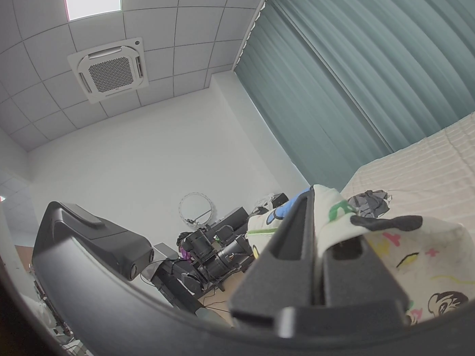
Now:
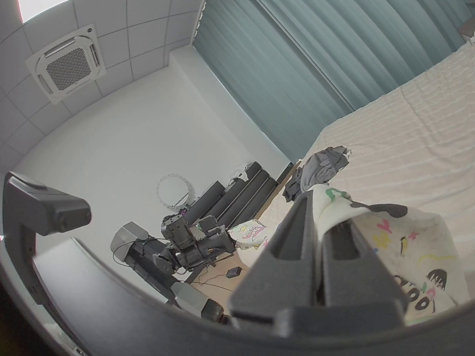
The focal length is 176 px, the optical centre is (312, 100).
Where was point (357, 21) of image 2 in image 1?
[400, 60]
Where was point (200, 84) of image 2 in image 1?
[238, 109]
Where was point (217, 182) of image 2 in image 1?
[241, 208]
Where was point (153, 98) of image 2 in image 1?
[190, 116]
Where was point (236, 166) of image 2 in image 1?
[263, 195]
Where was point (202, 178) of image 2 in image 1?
[227, 203]
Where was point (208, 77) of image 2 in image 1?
[246, 103]
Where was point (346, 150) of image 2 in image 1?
[387, 195]
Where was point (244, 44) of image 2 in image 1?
[285, 75]
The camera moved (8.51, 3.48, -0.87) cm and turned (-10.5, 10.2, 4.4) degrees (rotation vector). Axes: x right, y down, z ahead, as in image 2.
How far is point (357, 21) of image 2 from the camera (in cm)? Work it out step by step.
Same point in image 1: (400, 60)
Lens distortion: too large to triangulate
Depth ≈ 153.2 cm
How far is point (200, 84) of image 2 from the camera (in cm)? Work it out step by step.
Same point in image 1: (238, 109)
Lens distortion: too large to triangulate
Depth ≈ 265.0 cm
